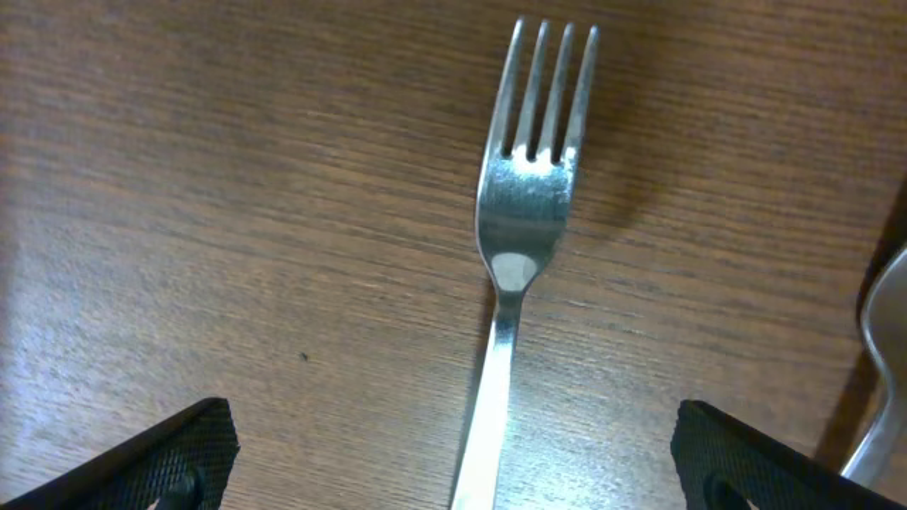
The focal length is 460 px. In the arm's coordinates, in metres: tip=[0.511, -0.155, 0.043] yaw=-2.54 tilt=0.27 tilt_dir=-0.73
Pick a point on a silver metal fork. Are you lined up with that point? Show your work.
Silver metal fork: at (525, 197)
Spot straight below the gripper: (459, 340)
Error right in the picture ≈ 0.017 m
Error up in the picture ≈ 0.044 m
Picture right, in the arm's axes = (cos(yaw), sin(yaw)) = (cos(-2.54), sin(-2.54)) = (-0.824, -0.566)
Picture up, in the arm's axes = (-sin(yaw), cos(yaw)) = (0.566, -0.824)
Move = error right × picture right + error up × picture up = 0.017 × (-0.824, -0.566) + 0.044 × (0.566, -0.824) = (0.011, -0.046) m
Goal = tip + move = (0.511, -0.155) + (0.011, -0.046) = (0.522, -0.201) m
Length of the move = √(0.011² + (-0.046)²) = 0.047 m
Lined up (within 0.02 m)? 0.047 ≥ 0.02, so no
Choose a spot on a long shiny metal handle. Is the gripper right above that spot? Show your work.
Long shiny metal handle: at (476, 479)
Spot straight below the gripper: (459, 340)
Error right in the picture ≈ 0.006 m
Error up in the picture ≈ -0.048 m
Picture right, in the arm's axes = (cos(yaw), sin(yaw)) = (cos(-2.54), sin(-2.54)) = (-0.824, -0.566)
Picture up, in the arm's axes = (-sin(yaw), cos(yaw)) = (0.566, -0.824)
Move = error right × picture right + error up × picture up = 0.006 × (-0.824, -0.566) + (-0.048) × (0.566, -0.824) = (-0.032, 0.036) m
Goal = tip + move = (0.511, -0.155) + (-0.032, 0.036) = (0.479, -0.119) m
Length of the move = √((-0.032)² + 0.036²) = 0.048 m
Lined up (within 0.02 m)? 0.048 ≥ 0.02, so no
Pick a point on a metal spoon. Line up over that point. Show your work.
Metal spoon: at (883, 313)
Spot straight below the gripper: (459, 340)
Error right in the picture ≈ 0.117 m
Error up in the picture ≈ 0.013 m
Picture right, in the arm's axes = (cos(yaw), sin(yaw)) = (cos(-2.54), sin(-2.54)) = (-0.824, -0.566)
Picture up, in the arm's axes = (-sin(yaw), cos(yaw)) = (0.566, -0.824)
Move = error right × picture right + error up × picture up = 0.117 × (-0.824, -0.566) + 0.013 × (0.566, -0.824) = (-0.089, -0.077) m
Goal = tip + move = (0.511, -0.155) + (-0.089, -0.077) = (0.422, -0.232) m
Length of the move = √((-0.089)² + (-0.077)²) = 0.118 m
Lined up already (within 0.02 m)? 0.118 ≥ 0.02, so no
